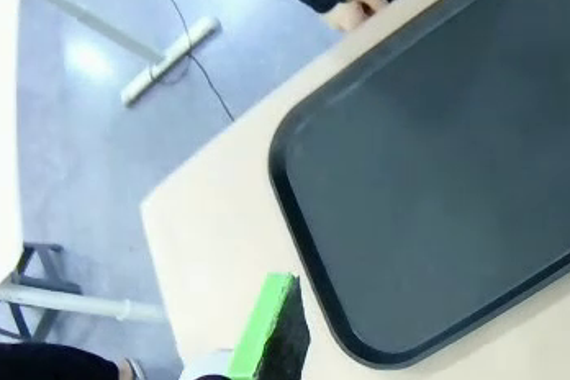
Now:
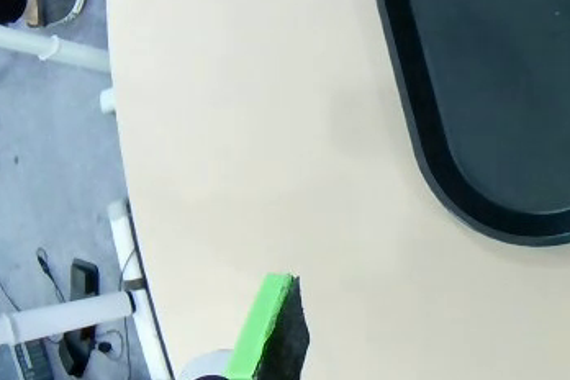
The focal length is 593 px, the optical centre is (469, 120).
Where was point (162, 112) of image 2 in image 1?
[202, 336]
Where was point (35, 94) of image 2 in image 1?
[117, 351]
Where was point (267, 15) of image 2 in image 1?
[247, 270]
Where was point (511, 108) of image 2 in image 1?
[378, 296]
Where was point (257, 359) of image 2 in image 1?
on the gripper
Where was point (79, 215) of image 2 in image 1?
out of view
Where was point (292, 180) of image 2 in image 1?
hidden
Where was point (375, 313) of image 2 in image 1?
out of view
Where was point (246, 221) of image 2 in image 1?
out of view
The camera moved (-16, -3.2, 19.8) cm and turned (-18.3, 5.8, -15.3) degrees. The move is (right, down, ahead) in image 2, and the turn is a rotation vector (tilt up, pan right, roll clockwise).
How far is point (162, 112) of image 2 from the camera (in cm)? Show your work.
In image 1: (202, 336)
Lens distortion: too large to triangulate
Depth ≈ 32.3 cm
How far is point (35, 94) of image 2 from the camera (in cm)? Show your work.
In image 1: (117, 351)
Lens distortion: too large to triangulate
Depth ≈ 143.5 cm
